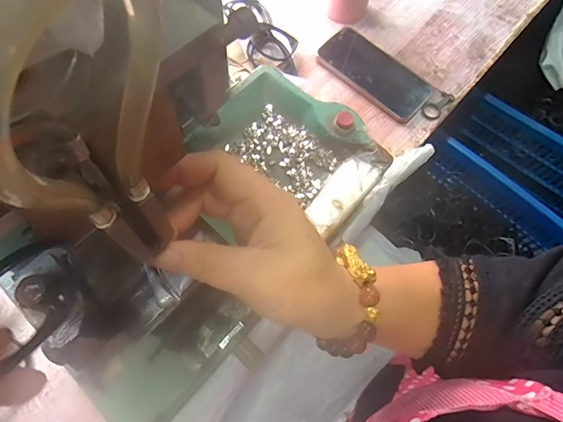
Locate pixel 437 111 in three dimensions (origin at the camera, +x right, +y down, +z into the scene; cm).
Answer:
(20.9, -13.5, 51.4)

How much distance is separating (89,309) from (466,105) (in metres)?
1.042

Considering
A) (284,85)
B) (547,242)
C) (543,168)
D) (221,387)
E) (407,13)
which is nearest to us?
(221,387)

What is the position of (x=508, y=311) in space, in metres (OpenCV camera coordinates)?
(0.156, 0.068, 0.274)

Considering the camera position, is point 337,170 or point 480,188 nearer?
point 337,170

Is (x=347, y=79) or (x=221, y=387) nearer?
(x=221, y=387)

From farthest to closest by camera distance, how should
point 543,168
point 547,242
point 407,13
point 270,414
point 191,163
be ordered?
point 543,168
point 547,242
point 407,13
point 270,414
point 191,163

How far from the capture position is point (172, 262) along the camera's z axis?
21.0 centimetres

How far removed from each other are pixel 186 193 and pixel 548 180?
1.126 m

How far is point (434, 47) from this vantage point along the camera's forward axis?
55.7 centimetres

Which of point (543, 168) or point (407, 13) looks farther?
point (543, 168)

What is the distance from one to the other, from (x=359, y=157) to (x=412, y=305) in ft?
0.631

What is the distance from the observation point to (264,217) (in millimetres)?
209

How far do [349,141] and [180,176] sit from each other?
249 millimetres

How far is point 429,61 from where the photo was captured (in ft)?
1.805

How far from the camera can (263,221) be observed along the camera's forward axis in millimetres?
210

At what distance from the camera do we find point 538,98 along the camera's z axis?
3.493 feet

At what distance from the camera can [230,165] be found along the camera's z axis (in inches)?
8.20

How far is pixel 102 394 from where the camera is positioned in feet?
1.112

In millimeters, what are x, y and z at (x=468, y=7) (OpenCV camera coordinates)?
(292, -320, 588)

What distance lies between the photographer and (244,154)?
41.2 cm

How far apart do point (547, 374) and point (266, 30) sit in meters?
0.473
